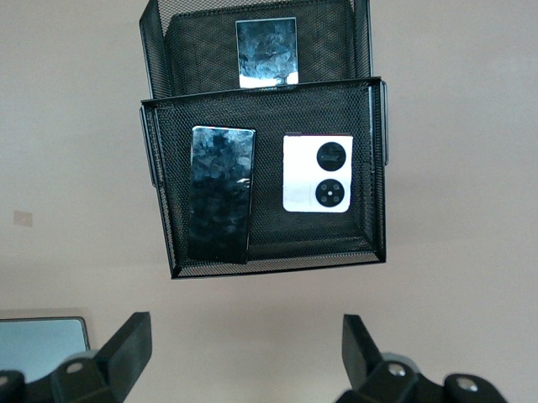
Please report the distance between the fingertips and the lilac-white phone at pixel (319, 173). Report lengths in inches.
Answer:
Around 8.7 inches
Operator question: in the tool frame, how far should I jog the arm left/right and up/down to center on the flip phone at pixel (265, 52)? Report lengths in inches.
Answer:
0.2 inches right, then 8.6 inches up
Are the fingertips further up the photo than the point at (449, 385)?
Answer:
Yes
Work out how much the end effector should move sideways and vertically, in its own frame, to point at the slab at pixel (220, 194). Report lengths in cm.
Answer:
4.4 centimetres left, then 4.5 centimetres up
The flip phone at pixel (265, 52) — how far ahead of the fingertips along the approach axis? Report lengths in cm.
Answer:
Around 26.6 centimetres
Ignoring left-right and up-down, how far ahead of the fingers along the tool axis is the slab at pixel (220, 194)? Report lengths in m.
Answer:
Around 0.213 metres
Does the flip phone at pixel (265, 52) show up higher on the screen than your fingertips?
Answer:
Yes
